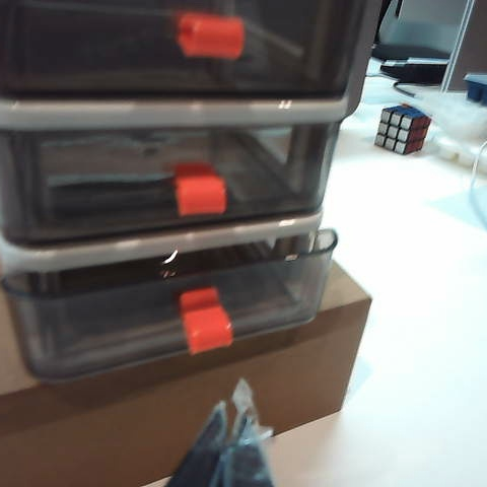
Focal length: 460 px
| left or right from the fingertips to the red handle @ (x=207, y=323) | left |
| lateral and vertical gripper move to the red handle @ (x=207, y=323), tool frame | left by 2 centimeters, then down by 4 centimeters |
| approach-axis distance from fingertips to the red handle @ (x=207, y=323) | 8 centimeters |
